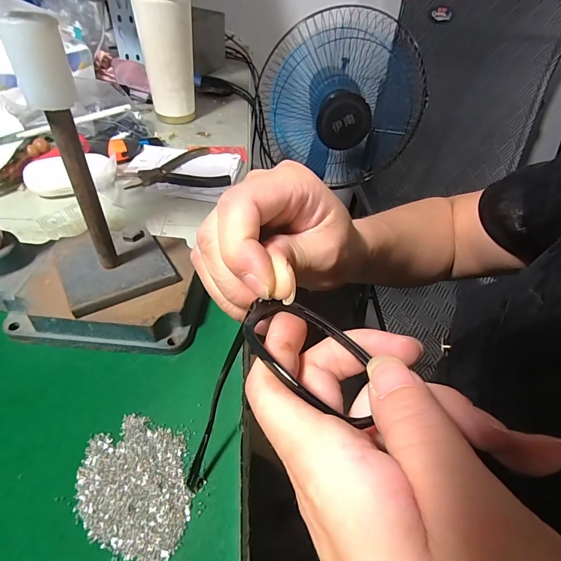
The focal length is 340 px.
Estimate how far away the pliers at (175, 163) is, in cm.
46.7
